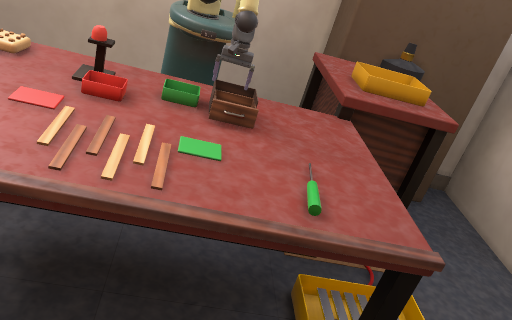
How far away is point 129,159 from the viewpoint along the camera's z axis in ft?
3.903

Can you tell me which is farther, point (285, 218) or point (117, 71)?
point (117, 71)

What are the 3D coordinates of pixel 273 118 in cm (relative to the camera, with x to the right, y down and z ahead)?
(6.8, -16.1, 174.3)

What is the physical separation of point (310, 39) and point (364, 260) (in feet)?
6.406

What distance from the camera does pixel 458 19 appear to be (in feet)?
8.284

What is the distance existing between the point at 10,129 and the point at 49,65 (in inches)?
20.02

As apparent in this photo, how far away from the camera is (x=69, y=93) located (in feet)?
4.705

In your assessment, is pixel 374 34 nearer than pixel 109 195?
No

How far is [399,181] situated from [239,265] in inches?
34.93

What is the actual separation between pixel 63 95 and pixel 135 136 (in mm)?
304

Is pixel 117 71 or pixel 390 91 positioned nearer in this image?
pixel 117 71

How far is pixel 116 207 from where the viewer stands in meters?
1.002

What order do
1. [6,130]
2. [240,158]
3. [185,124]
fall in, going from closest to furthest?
[6,130], [240,158], [185,124]

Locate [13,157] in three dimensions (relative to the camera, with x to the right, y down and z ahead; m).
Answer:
(-0.571, -0.006, 1.054)

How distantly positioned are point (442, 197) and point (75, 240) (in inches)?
101.59

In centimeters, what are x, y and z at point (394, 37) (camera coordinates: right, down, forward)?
(78.8, -69.7, 254.8)

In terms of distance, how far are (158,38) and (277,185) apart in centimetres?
180.1

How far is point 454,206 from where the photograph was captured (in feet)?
10.646

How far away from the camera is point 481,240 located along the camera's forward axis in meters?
2.906

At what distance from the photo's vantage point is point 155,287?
5.869ft

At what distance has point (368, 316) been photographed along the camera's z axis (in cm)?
133.9

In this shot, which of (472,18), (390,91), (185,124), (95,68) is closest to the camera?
(185,124)

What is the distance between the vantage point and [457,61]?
2.644 m
